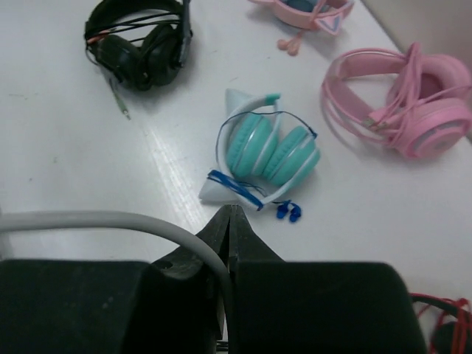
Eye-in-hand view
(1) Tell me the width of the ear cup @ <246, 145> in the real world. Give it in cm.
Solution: about 4.0 cm
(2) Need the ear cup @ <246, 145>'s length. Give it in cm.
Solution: about 8.3 cm
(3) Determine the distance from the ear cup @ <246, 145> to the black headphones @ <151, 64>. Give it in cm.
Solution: about 18.4 cm
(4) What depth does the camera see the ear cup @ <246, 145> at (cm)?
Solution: about 36.6 cm
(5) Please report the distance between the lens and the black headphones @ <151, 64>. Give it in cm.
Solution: about 40.8 cm
